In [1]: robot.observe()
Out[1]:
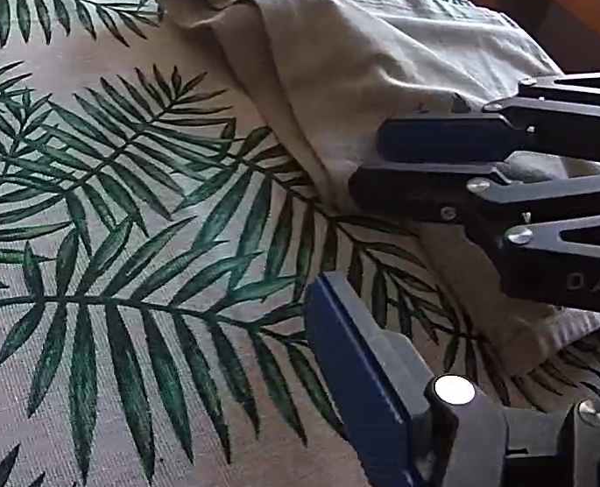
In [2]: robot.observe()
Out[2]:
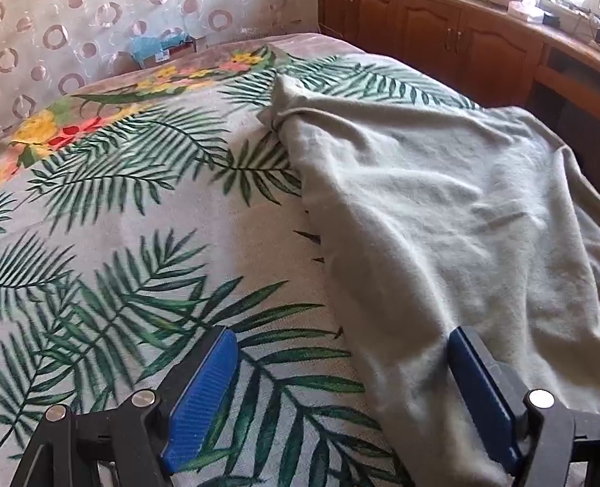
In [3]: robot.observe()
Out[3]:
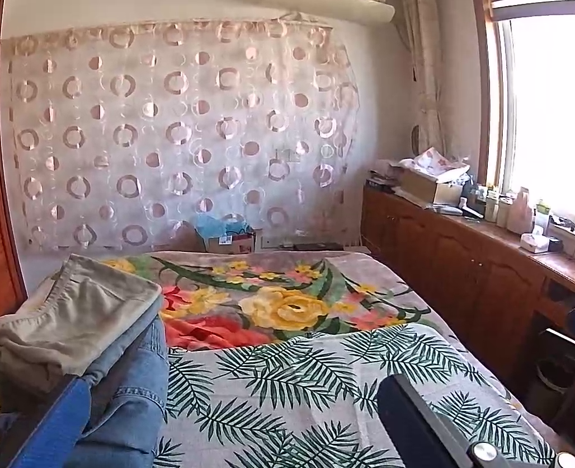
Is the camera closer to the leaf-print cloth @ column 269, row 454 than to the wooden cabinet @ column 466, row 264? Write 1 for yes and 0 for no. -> 1
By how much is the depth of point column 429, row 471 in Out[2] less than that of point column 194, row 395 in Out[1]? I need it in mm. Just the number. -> 67
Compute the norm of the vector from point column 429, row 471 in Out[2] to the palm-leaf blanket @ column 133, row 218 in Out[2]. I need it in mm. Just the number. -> 190
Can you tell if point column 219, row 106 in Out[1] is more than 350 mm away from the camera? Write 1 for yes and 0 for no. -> 0
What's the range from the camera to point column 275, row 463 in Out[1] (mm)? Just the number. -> 147
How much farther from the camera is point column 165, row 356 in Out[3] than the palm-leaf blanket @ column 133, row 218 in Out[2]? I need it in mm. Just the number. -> 159
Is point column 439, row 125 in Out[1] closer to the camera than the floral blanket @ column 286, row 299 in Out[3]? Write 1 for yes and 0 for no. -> 1
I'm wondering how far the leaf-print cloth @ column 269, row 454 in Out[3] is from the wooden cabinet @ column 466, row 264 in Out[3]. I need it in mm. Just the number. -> 1488
